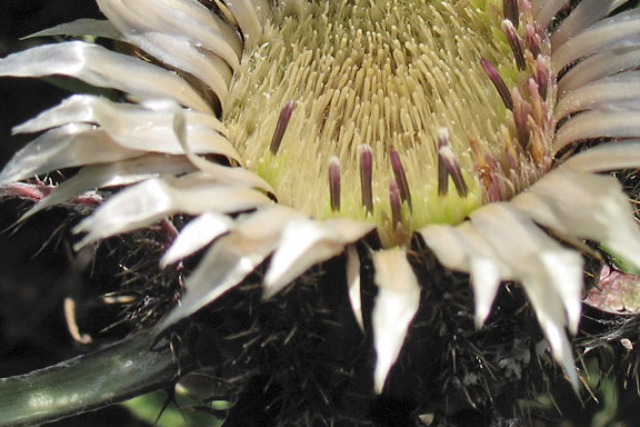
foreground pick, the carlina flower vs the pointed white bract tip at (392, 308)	The pointed white bract tip.
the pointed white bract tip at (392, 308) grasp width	0.4 cm.
